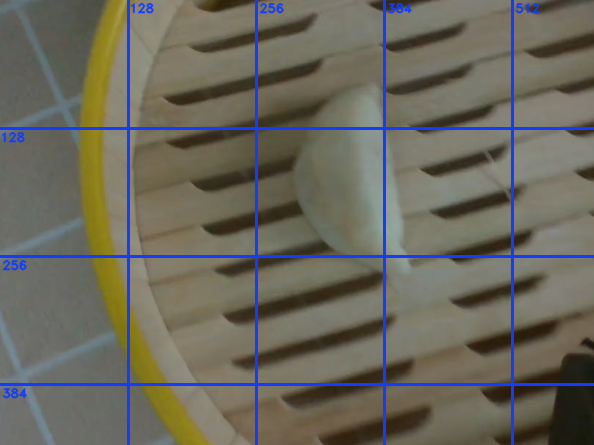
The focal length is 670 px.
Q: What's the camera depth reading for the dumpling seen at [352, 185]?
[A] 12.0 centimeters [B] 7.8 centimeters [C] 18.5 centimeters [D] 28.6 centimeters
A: C
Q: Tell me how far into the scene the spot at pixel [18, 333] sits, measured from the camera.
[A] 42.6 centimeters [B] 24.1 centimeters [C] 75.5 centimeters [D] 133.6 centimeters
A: B
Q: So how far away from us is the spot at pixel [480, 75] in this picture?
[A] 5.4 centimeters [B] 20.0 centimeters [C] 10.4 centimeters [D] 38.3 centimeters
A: B
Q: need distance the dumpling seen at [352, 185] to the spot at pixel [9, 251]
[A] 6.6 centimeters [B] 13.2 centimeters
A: B
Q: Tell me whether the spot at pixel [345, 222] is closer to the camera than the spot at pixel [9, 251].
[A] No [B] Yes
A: B
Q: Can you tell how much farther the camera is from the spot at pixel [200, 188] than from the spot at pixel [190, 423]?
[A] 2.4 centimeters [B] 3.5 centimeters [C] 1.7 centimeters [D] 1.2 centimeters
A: B
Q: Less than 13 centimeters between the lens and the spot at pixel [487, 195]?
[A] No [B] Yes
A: A
